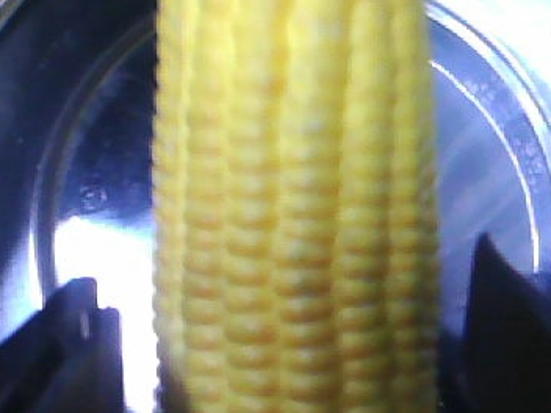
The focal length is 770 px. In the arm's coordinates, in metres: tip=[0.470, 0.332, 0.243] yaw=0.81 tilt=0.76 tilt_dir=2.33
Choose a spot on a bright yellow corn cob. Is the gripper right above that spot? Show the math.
Bright yellow corn cob: pixel (299, 288)
Where the gripper would land: (295, 326)
Offset right in the image: about -0.001 m
Offset up in the image: about 0.002 m
Image right, in the arm's axes = (cos(yaw), sin(yaw)) = (cos(0.81), sin(0.81)) = (0.689, 0.724)
Image up, in the arm's axes = (-sin(yaw), cos(yaw)) = (-0.724, 0.689)
Move = offset right * image right + offset up * image up = -0.001 * (0.689, 0.724) + 0.002 * (-0.724, 0.689) = (-0.002, 0.001) m
New position = tip + move = (0.470, 0.332) + (-0.002, 0.001) = (0.468, 0.333) m
Length of the move = sqrt((-0.002)^2 + 0.001^2) = 0.002 m
Lined up (within 0.02 m)? 0.002 < 0.02, so yes
